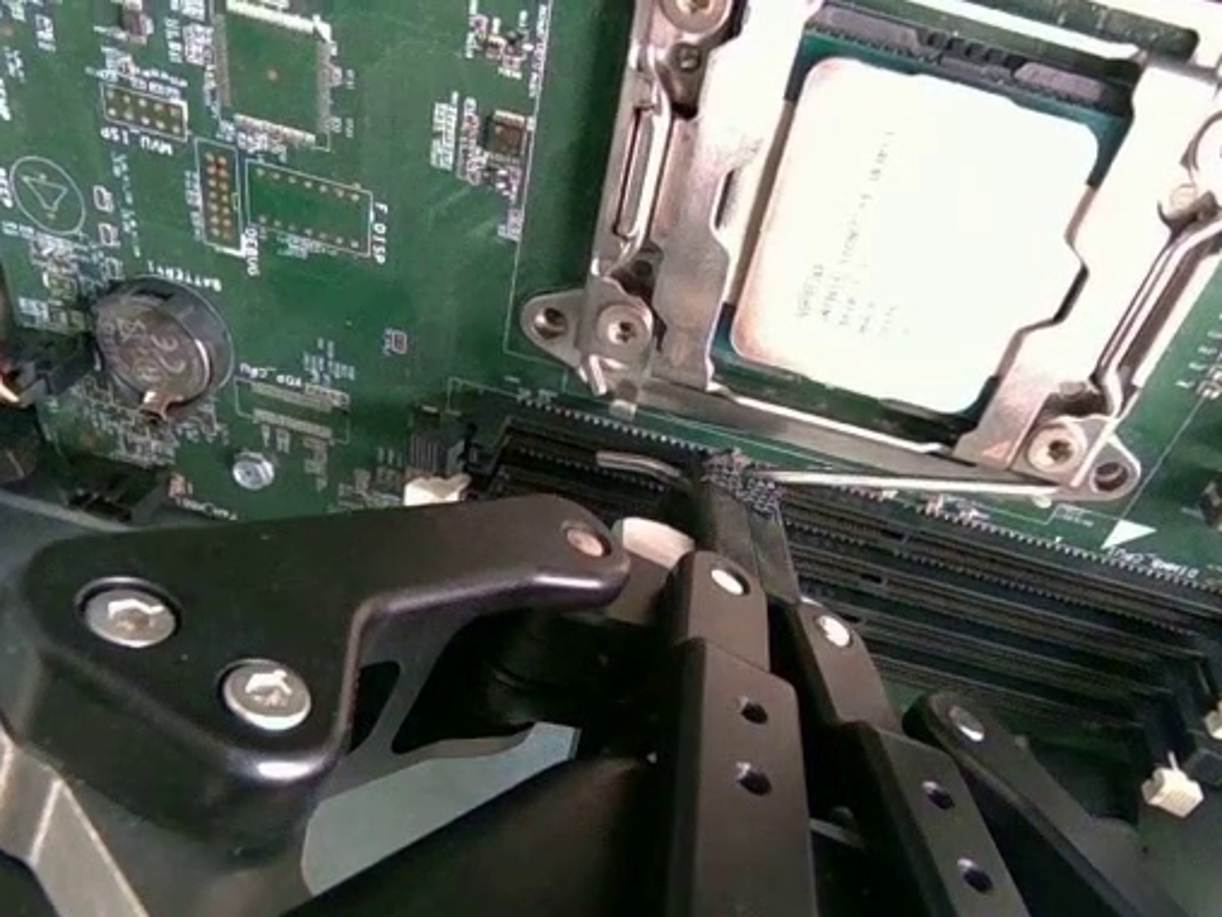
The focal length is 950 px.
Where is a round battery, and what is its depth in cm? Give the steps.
Position in the image: (152, 345)
Opposite edges: (129, 282), (192, 401)
Span in pixels = sqrt((192 - 129)^2 + (401 - 282)^2) = 135 px
Physical span ≈ 2.2 cm
Distance = focal length * physical span / span in pixels = 950 * 2.2 / 135 = 15.5 cm
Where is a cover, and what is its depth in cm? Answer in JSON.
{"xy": [710, 150], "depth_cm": 12.6}
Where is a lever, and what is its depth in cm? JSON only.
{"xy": [903, 484], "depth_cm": 15.9}
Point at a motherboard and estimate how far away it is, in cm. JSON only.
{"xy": [364, 316], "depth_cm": 15.8}
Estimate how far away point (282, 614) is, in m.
0.079
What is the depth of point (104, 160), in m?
0.148
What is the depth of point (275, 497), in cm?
18.7
